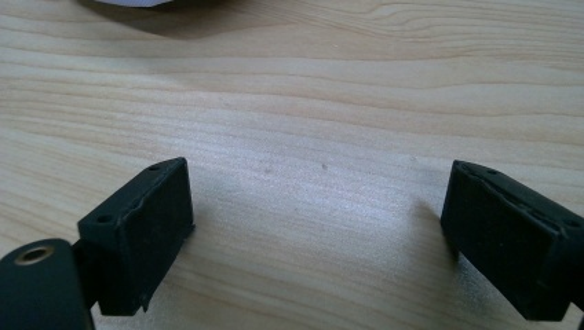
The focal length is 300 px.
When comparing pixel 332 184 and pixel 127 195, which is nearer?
pixel 127 195

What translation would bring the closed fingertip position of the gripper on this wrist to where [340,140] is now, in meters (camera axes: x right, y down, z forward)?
(0.010, -0.016, 0.002)

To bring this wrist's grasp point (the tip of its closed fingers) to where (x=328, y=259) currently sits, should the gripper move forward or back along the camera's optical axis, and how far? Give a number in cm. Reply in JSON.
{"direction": "back", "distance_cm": 1.8}

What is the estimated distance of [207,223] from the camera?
10.0 cm

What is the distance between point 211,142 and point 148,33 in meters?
0.071

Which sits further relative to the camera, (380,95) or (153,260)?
(380,95)

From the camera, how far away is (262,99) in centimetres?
12.3

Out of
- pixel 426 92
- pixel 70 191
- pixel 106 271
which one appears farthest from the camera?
pixel 426 92

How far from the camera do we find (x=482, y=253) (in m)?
0.074

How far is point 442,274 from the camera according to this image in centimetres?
9.3

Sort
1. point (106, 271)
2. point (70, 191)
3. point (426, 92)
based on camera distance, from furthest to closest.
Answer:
point (426, 92) > point (70, 191) > point (106, 271)

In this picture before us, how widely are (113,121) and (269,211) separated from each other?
73 millimetres

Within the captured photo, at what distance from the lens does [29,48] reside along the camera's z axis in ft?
0.446

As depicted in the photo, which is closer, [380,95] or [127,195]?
[127,195]

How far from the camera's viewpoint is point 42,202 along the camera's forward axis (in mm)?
103

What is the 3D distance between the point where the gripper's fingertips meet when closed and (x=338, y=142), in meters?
0.018

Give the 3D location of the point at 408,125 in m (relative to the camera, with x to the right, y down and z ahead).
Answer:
(0.046, -0.015, 0.118)

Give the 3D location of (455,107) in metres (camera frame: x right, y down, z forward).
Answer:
(0.067, -0.023, 0.121)

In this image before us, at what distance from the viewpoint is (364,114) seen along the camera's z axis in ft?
0.393

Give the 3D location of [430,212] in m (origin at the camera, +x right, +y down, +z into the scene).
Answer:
(0.047, 0.016, 0.102)

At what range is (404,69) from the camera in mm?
131

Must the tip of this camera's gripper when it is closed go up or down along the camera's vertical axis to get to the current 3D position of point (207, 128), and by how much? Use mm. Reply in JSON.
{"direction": "up", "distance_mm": 21}

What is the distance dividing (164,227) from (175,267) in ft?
0.085

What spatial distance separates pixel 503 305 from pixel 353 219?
50 mm

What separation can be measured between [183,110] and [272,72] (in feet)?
0.133

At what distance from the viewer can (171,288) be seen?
0.297 feet

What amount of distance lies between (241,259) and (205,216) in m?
0.019
